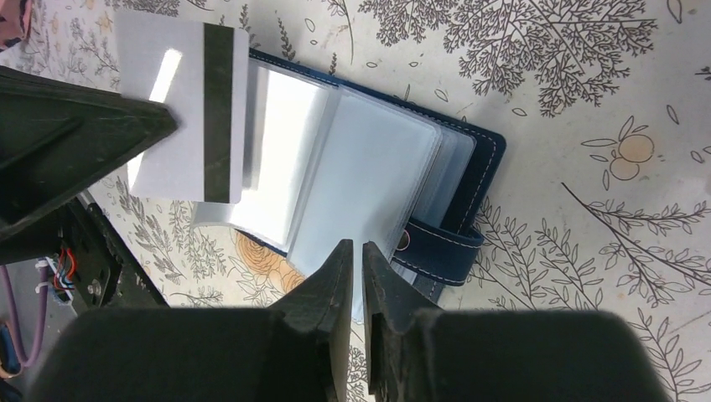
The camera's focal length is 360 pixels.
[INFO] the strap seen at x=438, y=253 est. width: 2.0 cm
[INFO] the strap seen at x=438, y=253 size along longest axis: 3.0 cm
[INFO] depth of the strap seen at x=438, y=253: 14.4 cm
